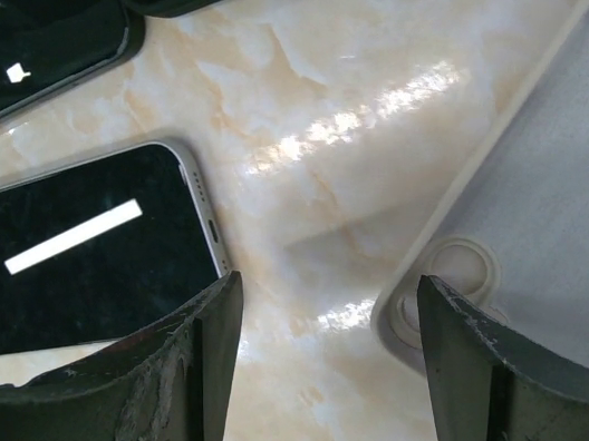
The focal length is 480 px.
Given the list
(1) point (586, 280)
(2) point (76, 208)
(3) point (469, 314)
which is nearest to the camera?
(3) point (469, 314)

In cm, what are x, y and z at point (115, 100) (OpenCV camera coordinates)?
(-6.3, -4.3, 17.8)

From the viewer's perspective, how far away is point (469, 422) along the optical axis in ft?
0.297

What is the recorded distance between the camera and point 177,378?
0.090 metres

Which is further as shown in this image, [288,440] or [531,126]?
[288,440]

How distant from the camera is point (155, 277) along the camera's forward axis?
0.183 m

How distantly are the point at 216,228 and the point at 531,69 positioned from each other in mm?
112

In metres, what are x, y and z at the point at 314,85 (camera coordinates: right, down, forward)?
(0.006, -0.041, 0.146)

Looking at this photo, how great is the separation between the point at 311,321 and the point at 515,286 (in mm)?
69

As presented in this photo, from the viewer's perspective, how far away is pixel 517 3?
11.8cm

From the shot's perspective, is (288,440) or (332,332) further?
(288,440)

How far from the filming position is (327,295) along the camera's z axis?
0.164m

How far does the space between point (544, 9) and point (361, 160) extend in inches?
2.50

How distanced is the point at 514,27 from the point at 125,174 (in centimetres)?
13.3

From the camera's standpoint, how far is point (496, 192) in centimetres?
13.2

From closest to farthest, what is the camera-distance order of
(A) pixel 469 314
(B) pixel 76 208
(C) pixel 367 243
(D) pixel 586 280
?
(A) pixel 469 314
(D) pixel 586 280
(C) pixel 367 243
(B) pixel 76 208

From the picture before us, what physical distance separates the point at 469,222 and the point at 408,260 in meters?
0.022

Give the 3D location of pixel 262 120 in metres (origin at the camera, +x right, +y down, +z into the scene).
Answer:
(-0.010, -0.032, 0.157)

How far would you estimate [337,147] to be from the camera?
0.148 metres

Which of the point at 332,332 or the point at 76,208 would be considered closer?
the point at 332,332

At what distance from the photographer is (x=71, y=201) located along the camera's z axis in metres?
0.189

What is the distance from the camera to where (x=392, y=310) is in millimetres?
156

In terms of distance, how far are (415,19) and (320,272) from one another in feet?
0.274
